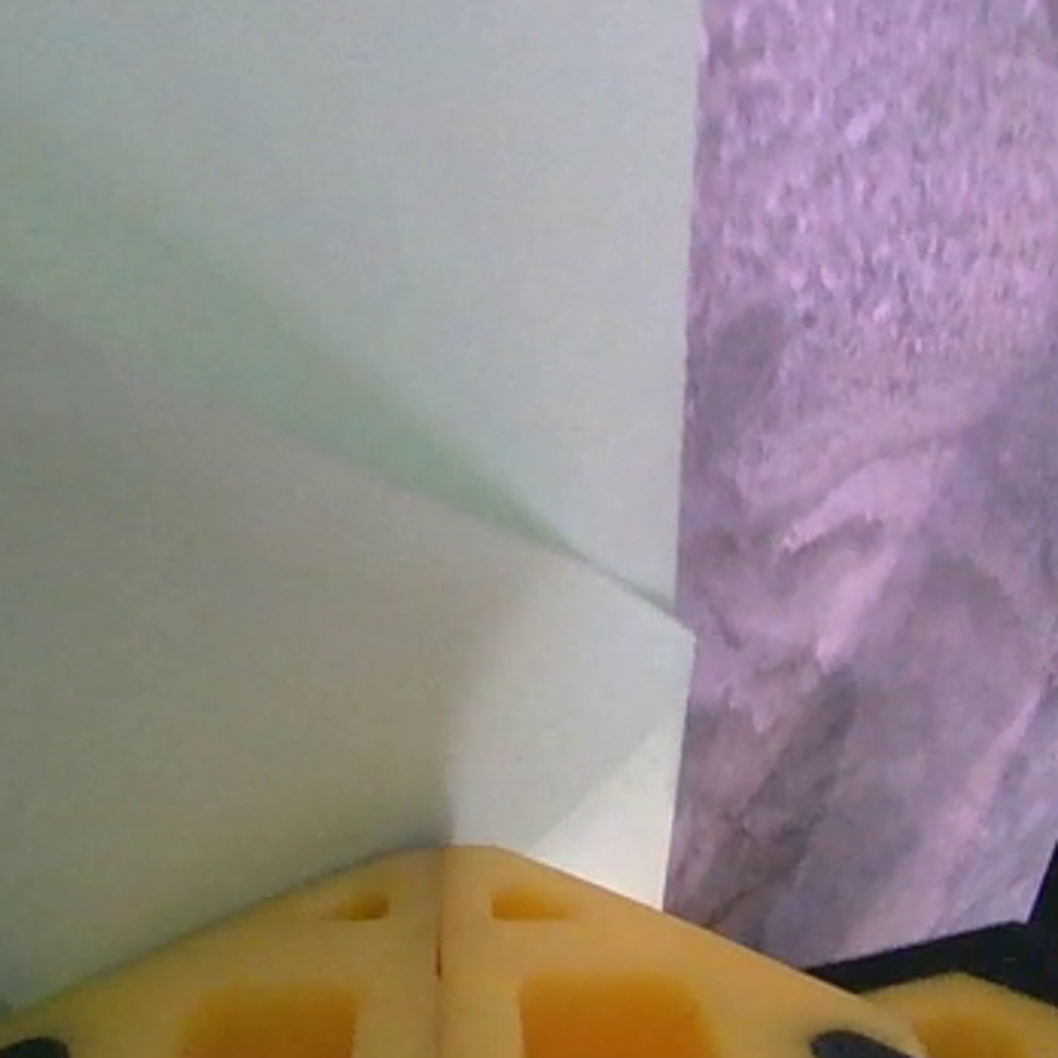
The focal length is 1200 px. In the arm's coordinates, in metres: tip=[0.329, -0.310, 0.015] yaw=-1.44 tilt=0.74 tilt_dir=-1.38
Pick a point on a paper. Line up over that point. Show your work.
Paper: pixel (86, 664)
Spot straight below the gripper: (416, 901)
Gap right in the picture: about -0.025 m
Gap up in the picture: about 0.033 m
Picture right, in the arm's axes = (cos(yaw), sin(yaw)) = (cos(-1.44), sin(-1.44)) = (0.130, -0.991)
Picture up, in the arm's axes = (-sin(yaw), cos(yaw)) = (0.991, 0.130)
Move = gap right * picture right + gap up * picture up = -0.025 * (0.130, -0.991) + 0.033 * (0.991, 0.130) = (0.029, 0.029) m
Target = tip + move = (0.329, -0.310) + (0.029, 0.029) = (0.358, -0.281) m
Distance to move = sqrt(0.029^2 + 0.029^2) = 0.041 m
Lined up already (within 0.02 m)? 0.041 >= 0.02, so no
